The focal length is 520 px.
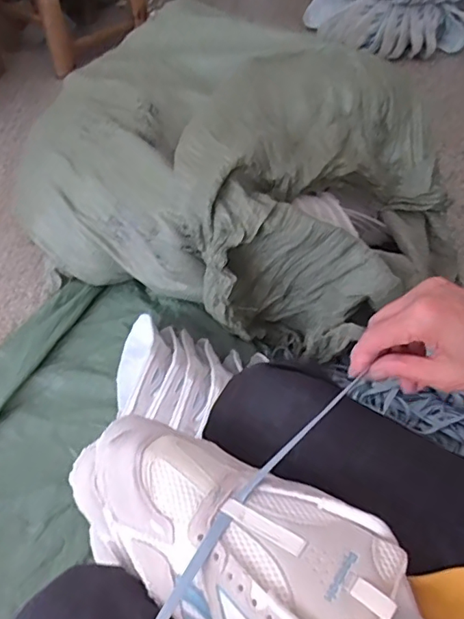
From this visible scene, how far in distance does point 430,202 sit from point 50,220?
752 mm

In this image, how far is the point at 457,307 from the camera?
1.127 ft

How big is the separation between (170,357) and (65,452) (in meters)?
0.231

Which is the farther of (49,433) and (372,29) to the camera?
(372,29)

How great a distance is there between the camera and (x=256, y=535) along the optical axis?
0.320 meters

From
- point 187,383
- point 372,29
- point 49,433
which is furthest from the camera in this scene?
point 372,29

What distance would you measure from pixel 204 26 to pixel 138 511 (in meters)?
1.143

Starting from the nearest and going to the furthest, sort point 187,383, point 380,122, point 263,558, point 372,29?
point 263,558 < point 187,383 < point 380,122 < point 372,29

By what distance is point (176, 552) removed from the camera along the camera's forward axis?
0.329m

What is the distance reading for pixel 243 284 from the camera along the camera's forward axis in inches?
32.96

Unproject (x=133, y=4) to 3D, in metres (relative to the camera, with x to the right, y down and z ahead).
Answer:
(-0.312, -0.970, 1.630)

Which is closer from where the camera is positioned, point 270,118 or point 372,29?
point 270,118

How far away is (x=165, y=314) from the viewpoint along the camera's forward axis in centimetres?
100.1

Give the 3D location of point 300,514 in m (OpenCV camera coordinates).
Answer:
(0.043, 0.129, 0.327)

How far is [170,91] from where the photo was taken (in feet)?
3.274

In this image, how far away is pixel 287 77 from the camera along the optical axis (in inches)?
36.90

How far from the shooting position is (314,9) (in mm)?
1893

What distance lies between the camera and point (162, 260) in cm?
86.7

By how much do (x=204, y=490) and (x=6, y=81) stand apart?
1.634m

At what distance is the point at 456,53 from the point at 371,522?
2234 millimetres

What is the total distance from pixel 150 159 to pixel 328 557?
67.5 centimetres

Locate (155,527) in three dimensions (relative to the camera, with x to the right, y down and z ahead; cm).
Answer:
(-5.0, 14.2, 33.7)

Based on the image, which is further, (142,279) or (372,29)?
(372,29)
